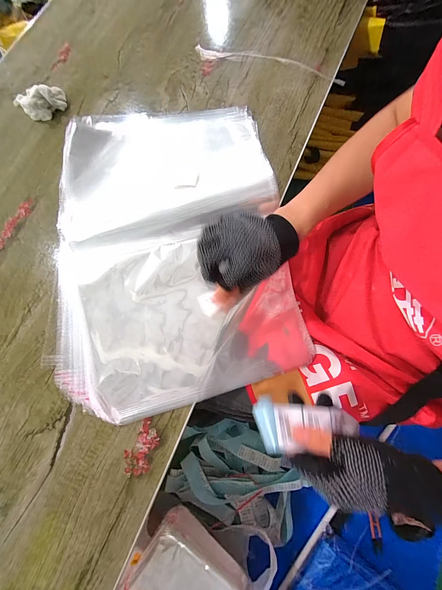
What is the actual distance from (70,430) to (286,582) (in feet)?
2.399

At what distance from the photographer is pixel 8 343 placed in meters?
0.331

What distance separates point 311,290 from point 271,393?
16.6 centimetres

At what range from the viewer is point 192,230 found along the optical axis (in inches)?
13.78

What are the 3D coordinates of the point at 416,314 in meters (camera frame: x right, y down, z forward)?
(0.201, 0.021, 0.244)

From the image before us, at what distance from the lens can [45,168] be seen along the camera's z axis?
400 mm

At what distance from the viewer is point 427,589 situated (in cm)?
61.2

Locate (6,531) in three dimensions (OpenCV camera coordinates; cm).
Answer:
(-25.3, 27.9, 27.6)

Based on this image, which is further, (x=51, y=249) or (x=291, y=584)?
(x=291, y=584)

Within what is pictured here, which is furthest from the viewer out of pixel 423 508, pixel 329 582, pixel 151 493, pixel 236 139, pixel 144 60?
pixel 329 582

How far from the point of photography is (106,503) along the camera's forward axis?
281mm

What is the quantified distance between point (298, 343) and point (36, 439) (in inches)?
14.47

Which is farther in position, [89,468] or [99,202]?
[99,202]

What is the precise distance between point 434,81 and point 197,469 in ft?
2.825

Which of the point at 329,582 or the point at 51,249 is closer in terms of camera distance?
the point at 51,249

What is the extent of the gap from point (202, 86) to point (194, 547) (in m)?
0.941

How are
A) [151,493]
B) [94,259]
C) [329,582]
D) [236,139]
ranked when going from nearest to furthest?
[151,493]
[94,259]
[236,139]
[329,582]

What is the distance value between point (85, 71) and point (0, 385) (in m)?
0.548

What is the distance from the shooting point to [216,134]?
1.323 ft

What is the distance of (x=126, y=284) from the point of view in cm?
33.4

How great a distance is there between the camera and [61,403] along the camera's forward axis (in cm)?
30.9

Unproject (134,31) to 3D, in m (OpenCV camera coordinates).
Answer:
(-0.167, -0.509, 0.474)

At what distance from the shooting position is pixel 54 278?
34.9cm
